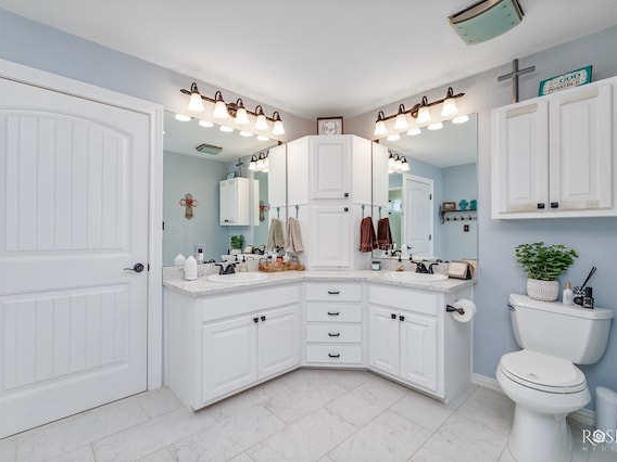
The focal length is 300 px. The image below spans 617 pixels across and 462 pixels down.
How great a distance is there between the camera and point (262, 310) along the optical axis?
2.19 meters

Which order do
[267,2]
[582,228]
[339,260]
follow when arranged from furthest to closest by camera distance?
[339,260], [582,228], [267,2]

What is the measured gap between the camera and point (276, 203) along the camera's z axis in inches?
117

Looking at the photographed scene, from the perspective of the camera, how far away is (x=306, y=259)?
9.42ft

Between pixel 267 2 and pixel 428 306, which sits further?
pixel 428 306

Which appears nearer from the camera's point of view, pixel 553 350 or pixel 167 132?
pixel 553 350

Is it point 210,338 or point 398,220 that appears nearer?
point 210,338

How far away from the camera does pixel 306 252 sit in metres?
2.87

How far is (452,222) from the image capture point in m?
2.54

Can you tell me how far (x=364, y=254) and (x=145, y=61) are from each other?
241cm

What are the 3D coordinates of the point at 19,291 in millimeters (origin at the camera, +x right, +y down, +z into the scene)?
(-1687, 352, 1646)

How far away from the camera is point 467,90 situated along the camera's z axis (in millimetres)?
2455

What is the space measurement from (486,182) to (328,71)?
150 centimetres

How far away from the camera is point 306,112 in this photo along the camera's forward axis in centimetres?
310

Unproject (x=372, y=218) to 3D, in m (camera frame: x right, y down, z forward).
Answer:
(0.60, -0.12, 2.92)

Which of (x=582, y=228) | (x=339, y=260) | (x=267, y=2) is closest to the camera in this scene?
(x=267, y=2)

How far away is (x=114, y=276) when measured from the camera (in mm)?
1968

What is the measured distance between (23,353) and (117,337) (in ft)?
1.59

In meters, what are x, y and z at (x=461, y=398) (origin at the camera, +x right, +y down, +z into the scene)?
(1.08, 1.19, 2.18)

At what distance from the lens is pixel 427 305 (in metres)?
2.10

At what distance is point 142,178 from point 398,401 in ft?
7.85

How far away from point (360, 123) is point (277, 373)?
253 cm

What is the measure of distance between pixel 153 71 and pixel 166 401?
2.38 meters
